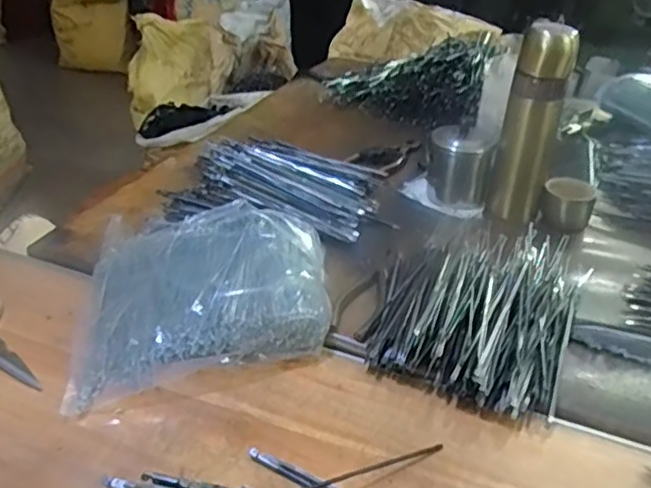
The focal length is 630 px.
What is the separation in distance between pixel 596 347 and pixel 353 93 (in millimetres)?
680

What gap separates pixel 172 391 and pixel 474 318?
27.6 cm

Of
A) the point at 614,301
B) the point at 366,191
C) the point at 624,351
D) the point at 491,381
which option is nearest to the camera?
the point at 491,381

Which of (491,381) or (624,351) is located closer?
(491,381)

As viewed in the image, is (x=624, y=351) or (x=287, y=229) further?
(x=287, y=229)

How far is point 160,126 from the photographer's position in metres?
1.61

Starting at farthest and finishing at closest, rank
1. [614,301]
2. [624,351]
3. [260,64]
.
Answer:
1. [260,64]
2. [614,301]
3. [624,351]

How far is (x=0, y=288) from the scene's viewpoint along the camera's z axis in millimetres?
678

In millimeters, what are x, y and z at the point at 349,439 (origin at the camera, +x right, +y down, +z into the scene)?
(19, 157, 503)

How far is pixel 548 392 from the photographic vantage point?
0.53 meters

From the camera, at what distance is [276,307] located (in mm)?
561

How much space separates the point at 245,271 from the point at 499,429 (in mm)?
272

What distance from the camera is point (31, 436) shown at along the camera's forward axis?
0.51 m

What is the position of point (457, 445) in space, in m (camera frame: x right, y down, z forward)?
(0.106, 0.162, 0.501)

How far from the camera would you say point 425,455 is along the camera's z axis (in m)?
0.49

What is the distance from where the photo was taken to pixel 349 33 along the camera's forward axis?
5.665 ft

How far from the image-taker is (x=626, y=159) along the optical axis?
896 mm

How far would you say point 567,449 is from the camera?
50.1 cm

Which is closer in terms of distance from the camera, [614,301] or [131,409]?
[131,409]

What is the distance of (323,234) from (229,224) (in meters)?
0.11

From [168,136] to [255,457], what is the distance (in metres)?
1.21

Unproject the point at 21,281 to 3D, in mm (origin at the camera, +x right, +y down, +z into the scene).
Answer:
(-328, 40, 693)

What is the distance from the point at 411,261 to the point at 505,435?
220 mm
